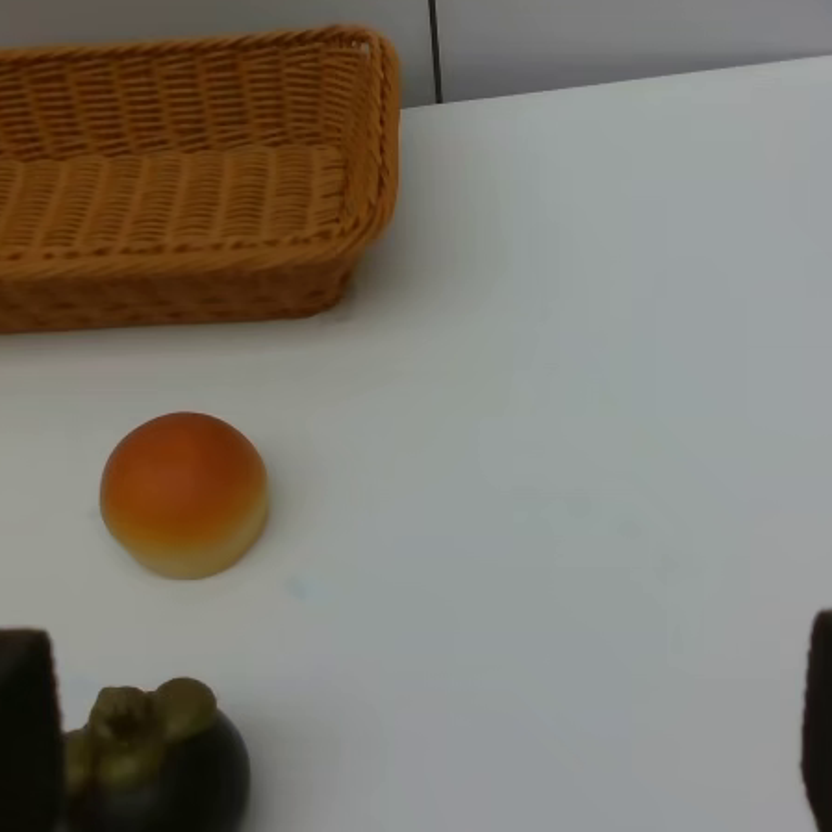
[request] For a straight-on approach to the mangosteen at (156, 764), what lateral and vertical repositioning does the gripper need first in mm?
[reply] Shift 76 millimetres left and 161 millimetres down.
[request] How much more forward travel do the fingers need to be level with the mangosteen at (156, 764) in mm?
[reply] Around 176 millimetres forward.
